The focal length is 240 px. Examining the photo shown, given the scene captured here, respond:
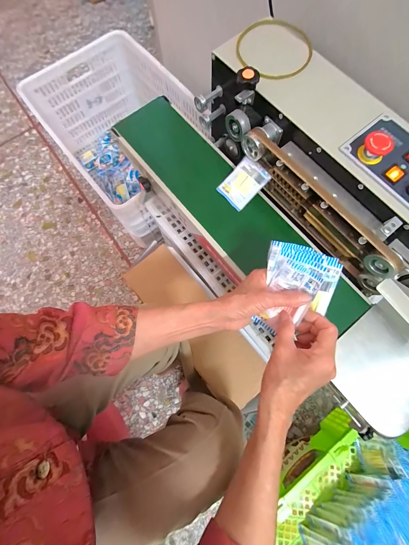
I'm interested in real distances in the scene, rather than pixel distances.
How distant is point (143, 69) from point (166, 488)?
3.621 feet

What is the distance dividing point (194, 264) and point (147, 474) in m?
0.42

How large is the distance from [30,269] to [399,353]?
3.724ft

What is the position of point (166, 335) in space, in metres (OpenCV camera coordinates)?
(-0.052, 0.086, 0.327)

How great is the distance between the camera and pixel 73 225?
0.97m

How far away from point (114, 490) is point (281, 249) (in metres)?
0.43

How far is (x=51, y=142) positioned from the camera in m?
1.06

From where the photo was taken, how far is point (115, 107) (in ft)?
3.21

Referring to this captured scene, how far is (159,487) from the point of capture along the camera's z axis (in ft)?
1.06

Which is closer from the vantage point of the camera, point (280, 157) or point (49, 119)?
point (280, 157)

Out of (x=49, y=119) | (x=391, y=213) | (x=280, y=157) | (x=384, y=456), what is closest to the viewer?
(x=391, y=213)

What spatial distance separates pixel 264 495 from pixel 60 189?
3.815 ft

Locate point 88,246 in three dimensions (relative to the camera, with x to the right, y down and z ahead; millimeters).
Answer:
(-457, -101, 949)

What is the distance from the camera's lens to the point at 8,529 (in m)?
0.18

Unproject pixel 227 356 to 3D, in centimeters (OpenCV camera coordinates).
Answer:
(5.3, 19.5, 55.9)

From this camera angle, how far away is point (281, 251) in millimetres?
327

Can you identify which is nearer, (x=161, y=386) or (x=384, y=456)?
(x=384, y=456)

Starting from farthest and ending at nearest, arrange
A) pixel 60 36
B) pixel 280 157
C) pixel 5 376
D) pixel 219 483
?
pixel 60 36 > pixel 280 157 > pixel 219 483 > pixel 5 376

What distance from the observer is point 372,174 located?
36.4cm

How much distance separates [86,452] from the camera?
0.41 metres

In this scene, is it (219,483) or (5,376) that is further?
(219,483)

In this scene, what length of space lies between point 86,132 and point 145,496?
1.20 m

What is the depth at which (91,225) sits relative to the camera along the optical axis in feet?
3.19
